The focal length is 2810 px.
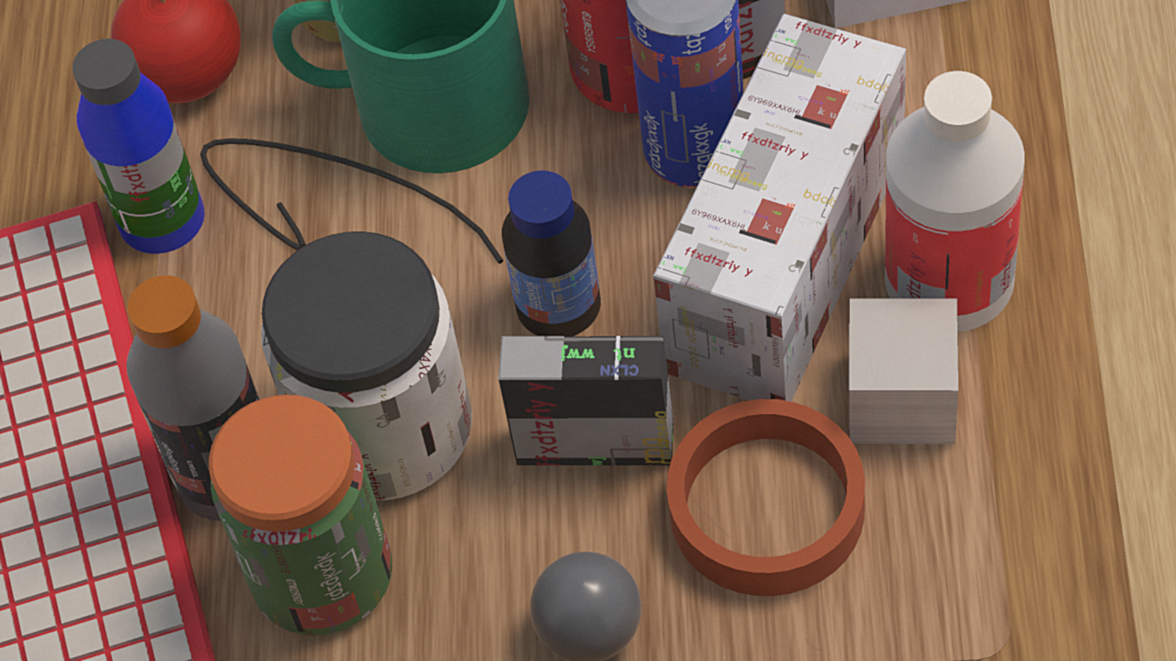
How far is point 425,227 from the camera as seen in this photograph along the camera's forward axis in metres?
1.429

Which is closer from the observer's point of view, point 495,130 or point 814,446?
point 814,446

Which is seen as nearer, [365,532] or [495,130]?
[365,532]

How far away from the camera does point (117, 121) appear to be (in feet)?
4.420

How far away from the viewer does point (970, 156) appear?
50.03 inches

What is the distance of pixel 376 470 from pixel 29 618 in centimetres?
17.5

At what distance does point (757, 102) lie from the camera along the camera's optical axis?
4.405ft

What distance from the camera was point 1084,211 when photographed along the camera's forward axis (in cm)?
223.6

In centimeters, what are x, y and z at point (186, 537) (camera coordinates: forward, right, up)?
(134.5, -19.3, -9.9)

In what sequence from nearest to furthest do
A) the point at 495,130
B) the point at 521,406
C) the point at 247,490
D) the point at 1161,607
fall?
the point at 247,490
the point at 521,406
the point at 495,130
the point at 1161,607

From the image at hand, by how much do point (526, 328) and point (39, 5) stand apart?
0.349 m

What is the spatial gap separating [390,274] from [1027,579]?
0.325m

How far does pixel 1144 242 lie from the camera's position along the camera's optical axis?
2216mm

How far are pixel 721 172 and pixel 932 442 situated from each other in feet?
0.538

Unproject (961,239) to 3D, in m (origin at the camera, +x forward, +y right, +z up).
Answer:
(1.300, 0.173, 0.042)

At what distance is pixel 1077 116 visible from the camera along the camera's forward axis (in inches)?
89.99

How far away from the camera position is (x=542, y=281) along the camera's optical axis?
4.403 feet
